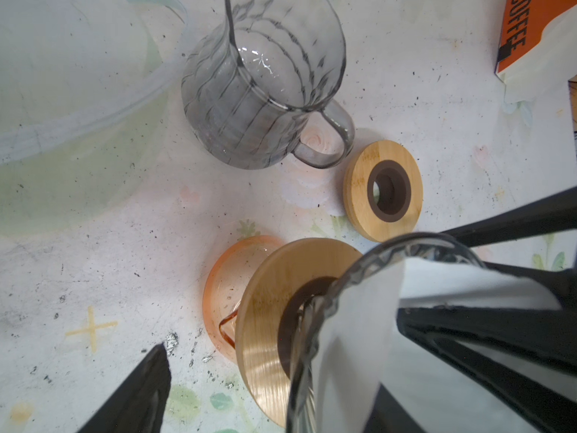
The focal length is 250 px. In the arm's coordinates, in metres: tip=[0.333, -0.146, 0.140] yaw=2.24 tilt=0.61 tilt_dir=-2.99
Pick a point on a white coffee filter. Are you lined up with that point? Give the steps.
White coffee filter: at (360, 350)
Going straight down, the gripper lands at: (250, 362)
Offset right in the picture: about 0.020 m
Offset up in the picture: about 0.014 m
Picture right, in the arm's axes = (cos(yaw), sin(yaw)) = (cos(2.24), sin(2.24)) = (-0.620, 0.784)
Picture up, in the arm's axes = (-sin(yaw), cos(yaw)) = (-0.784, -0.620)
Move = offset right * picture right + offset up * picture up = 0.020 * (-0.620, 0.784) + 0.014 * (-0.784, -0.620) = (-0.023, 0.007) m
Goal = tip + move = (0.333, -0.146) + (-0.023, 0.007) = (0.310, -0.139) m
Distance to move = sqrt((-0.023)^2 + 0.007^2) = 0.024 m
Lined up (within 0.02 m)? 0.024 >= 0.02, so no
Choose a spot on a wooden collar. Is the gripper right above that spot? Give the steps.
Wooden collar: at (263, 330)
Going straight down, the gripper lands at: (250, 362)
Offset right in the picture: about 0.018 m
Offset up in the picture: about -0.001 m
Picture right, in the arm's axes = (cos(yaw), sin(yaw)) = (cos(2.24), sin(2.24)) = (-0.620, 0.784)
Picture up, in the arm's axes = (-sin(yaw), cos(yaw)) = (-0.784, -0.620)
Move = offset right * picture right + offset up * picture up = 0.018 * (-0.620, 0.784) + (-0.001) * (-0.784, -0.620) = (-0.010, 0.015) m
Goal = tip + move = (0.333, -0.146) + (-0.010, 0.015) = (0.323, -0.131) m
Distance to move = sqrt((-0.010)^2 + 0.015^2) = 0.018 m
Lined up (within 0.02 m)? 0.018 < 0.02, so yes
